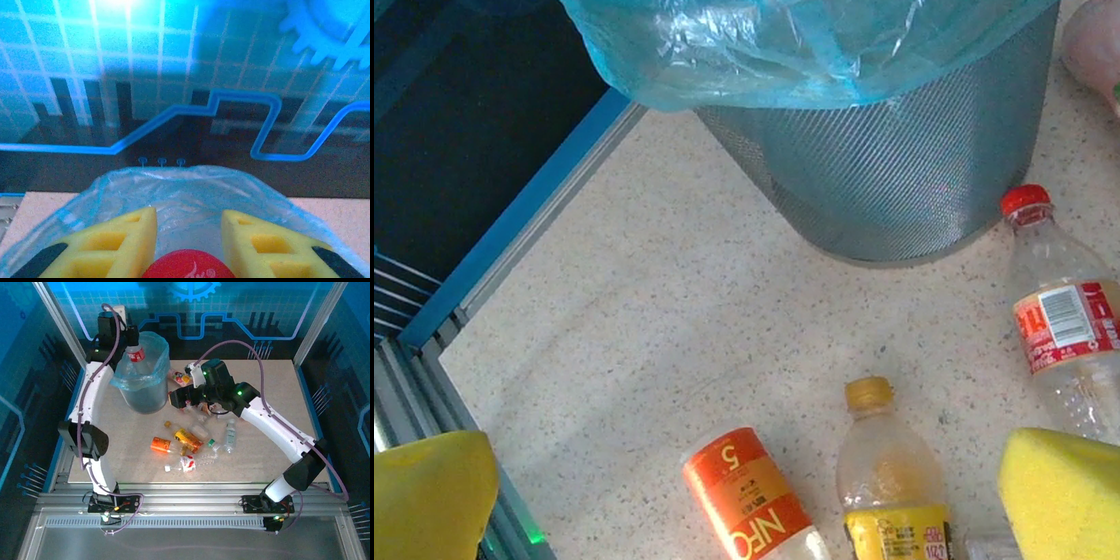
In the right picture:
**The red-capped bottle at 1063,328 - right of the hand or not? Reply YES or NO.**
YES

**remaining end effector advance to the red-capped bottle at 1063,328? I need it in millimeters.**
Still 187 mm.

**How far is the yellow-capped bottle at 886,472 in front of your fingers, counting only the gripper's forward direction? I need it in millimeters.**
158 mm.

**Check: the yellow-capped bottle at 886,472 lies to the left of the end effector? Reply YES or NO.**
NO

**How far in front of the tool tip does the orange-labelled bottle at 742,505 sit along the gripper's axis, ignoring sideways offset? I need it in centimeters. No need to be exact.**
16 cm ahead.

